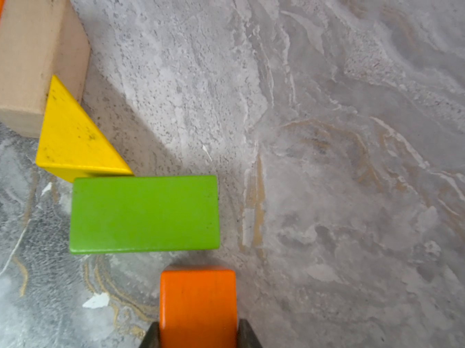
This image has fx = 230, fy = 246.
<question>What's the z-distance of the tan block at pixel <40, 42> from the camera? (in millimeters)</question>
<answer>I'd estimate 107 mm.</answer>
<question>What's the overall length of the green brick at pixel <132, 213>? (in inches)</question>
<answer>Best guess, 2.3 in.</answer>
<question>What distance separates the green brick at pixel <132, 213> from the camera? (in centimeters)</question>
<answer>I'd say 9.5 cm.</answer>
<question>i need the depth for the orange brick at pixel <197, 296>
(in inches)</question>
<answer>Depth: 3.3 in.</answer>
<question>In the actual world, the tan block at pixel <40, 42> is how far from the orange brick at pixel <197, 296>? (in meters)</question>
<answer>My estimate is 0.128 m.</answer>
